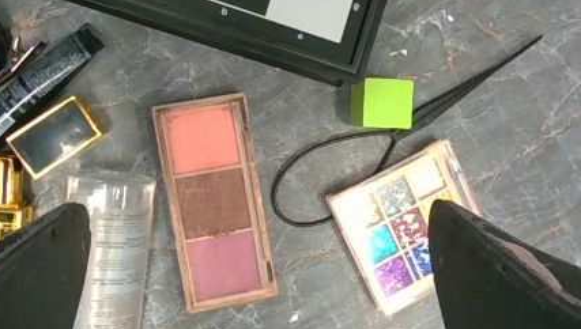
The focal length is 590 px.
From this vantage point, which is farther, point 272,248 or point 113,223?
point 272,248

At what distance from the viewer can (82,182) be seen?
0.261 metres

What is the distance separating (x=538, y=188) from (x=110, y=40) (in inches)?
9.60

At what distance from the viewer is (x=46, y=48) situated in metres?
0.280

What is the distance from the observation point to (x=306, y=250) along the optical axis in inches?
12.34

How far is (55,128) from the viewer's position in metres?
0.263

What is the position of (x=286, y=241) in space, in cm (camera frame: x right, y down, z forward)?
(-0.3, 4.0, 31.1)

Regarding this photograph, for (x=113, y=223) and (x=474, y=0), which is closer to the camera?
(x=113, y=223)

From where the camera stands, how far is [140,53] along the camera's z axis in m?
0.288

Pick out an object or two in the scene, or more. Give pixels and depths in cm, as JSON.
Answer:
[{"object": "pink palette", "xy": [212, 199], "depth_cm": 29.5}]

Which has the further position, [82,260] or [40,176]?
[40,176]

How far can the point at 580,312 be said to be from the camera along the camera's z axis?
3.25 inches

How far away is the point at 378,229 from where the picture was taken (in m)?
0.312

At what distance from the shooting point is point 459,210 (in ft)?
0.433

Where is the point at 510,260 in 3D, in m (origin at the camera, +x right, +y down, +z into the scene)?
(0.038, 0.016, 0.103)

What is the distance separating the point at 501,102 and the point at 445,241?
21.3 centimetres

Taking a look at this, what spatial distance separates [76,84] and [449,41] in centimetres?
19.5

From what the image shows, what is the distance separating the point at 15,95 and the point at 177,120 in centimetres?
7.5
